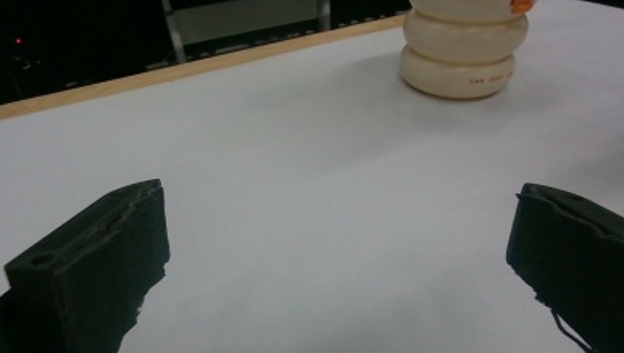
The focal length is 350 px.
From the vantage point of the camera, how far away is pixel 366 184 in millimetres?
233

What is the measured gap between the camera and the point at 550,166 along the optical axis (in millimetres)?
240

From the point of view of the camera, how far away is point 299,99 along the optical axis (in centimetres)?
33.0

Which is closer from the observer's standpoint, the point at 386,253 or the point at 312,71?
the point at 386,253

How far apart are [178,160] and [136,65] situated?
1558mm

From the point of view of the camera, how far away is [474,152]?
0.839 feet

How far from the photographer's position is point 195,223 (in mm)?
211

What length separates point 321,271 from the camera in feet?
0.596

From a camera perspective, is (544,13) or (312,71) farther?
(544,13)

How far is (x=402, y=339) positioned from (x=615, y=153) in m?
0.216

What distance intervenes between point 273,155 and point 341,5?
227.8cm

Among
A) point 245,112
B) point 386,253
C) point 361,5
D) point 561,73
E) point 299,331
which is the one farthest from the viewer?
point 361,5

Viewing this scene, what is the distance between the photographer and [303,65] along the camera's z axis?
39.4 centimetres

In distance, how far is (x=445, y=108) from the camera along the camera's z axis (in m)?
0.306

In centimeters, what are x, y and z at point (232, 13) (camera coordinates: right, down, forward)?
(-37.4, -76.9, 165.2)

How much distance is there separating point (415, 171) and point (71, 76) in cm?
179.2

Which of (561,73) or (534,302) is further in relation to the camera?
(561,73)

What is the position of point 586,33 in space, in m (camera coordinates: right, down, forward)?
(0.331, -0.174, 0.430)

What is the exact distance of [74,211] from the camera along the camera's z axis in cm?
22.2

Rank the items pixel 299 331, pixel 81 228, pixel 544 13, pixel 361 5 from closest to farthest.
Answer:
pixel 81 228 → pixel 299 331 → pixel 544 13 → pixel 361 5

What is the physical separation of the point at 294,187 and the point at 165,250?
15.1cm

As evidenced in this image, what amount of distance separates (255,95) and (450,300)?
0.826 feet

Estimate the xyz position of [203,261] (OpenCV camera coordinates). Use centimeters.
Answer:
(-5.9, 4.7, 18.9)
